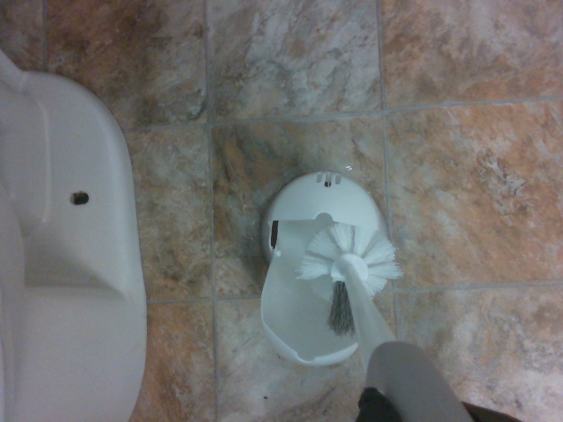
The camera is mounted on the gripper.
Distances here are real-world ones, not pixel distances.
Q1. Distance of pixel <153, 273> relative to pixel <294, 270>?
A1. approx. 197 mm

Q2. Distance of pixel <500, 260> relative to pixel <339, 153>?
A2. approx. 202 mm

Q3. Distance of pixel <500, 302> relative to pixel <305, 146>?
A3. approx. 262 mm

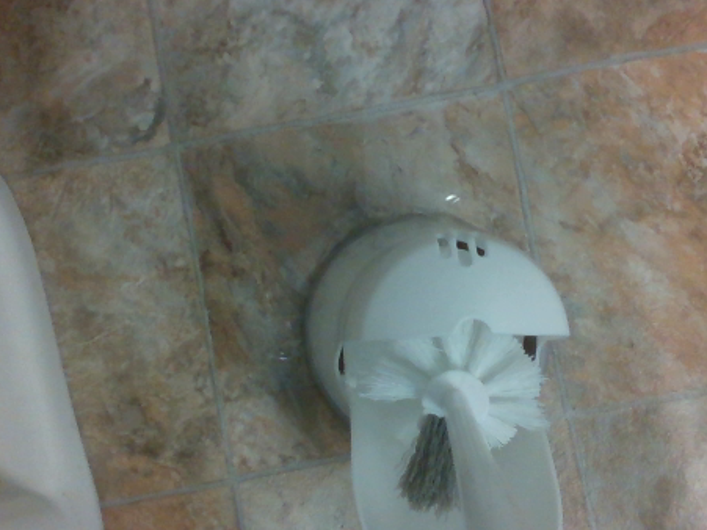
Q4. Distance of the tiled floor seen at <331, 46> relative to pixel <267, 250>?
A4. approx. 126 mm

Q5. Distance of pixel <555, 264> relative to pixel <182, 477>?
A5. approx. 246 mm

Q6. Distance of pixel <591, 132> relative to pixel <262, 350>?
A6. approx. 229 mm

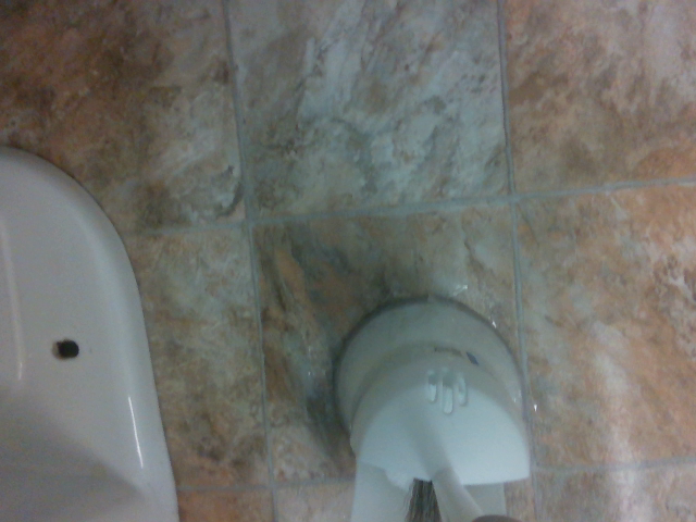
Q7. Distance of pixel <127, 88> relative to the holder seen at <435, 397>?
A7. approx. 325 mm

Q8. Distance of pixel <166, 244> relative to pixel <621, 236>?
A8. approx. 332 mm

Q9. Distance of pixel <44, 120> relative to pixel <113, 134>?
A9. approx. 55 mm

